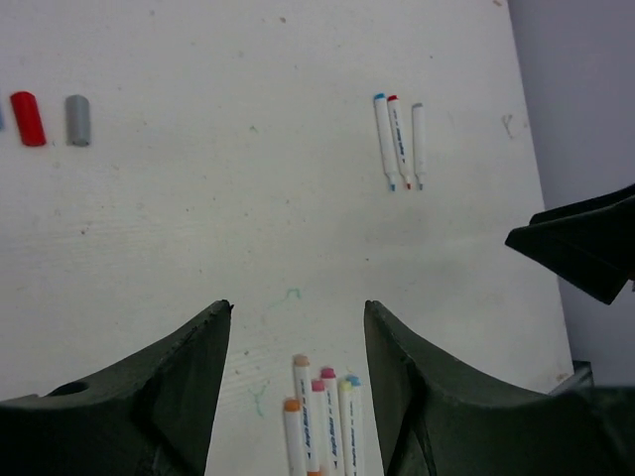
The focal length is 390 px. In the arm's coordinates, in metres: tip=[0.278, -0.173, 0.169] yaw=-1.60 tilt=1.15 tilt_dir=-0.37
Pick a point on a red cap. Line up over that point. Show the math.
Red cap: at (23, 101)
Going straight down, the gripper lands at: (174, 309)
Error right in the image ≈ -0.101 m
Error up in the image ≈ 0.121 m
Image right, in the arm's axes = (cos(yaw), sin(yaw)) = (cos(-1.60), sin(-1.60)) = (-0.029, -1.000)
Image up, in the arm's axes = (-sin(yaw), cos(yaw)) = (1.000, -0.029)
Move = error right × image right + error up × image up = -0.101 × (-0.029, -1.000) + 0.121 × (1.000, -0.029) = (0.124, 0.097) m
Goal = tip + move = (0.278, -0.173) + (0.124, 0.097) = (0.402, -0.076) m
Length of the move = √(0.124² + 0.097²) = 0.157 m
Lined up already (within 0.02 m)? 0.157 ≥ 0.02, so no
